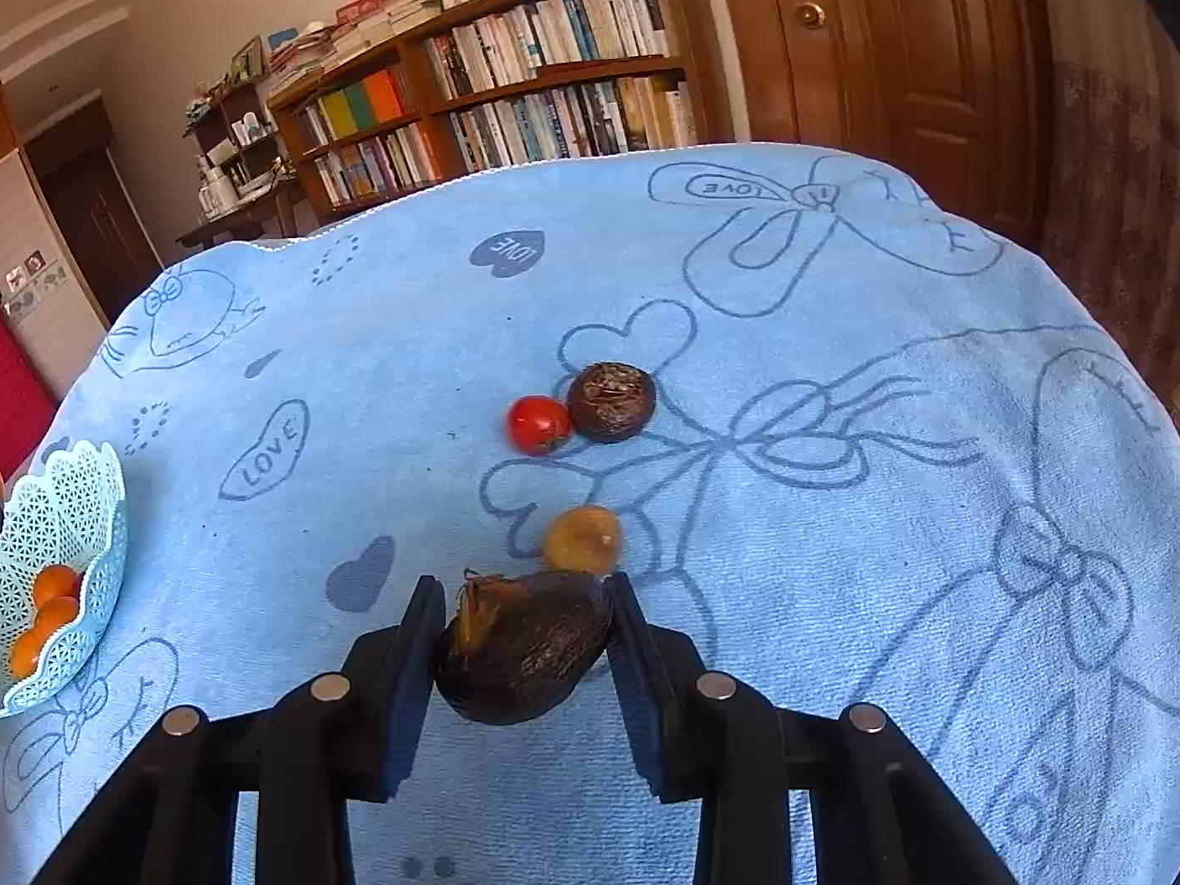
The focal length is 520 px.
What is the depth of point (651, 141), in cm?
106.9
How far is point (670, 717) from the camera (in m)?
0.068
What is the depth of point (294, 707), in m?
0.067
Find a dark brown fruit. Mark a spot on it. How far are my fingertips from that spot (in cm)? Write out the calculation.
Where the fingertips would meet: at (527, 599), depth: about 12.9 cm
Dark brown fruit: at (524, 647), depth: about 9.2 cm
Ahead = object depth - fingertip depth = 9.2 - 12.9 = -3.7 cm
Right of the fingertips: about -0.1 cm
Down from the fingertips: about -0.1 cm
Distance = sqrt(ahead^2 + right^2 + down^2) = sqrt((-3.7)^2 + (-0.1)^2 + (-0.1)^2) = 3.7 cm
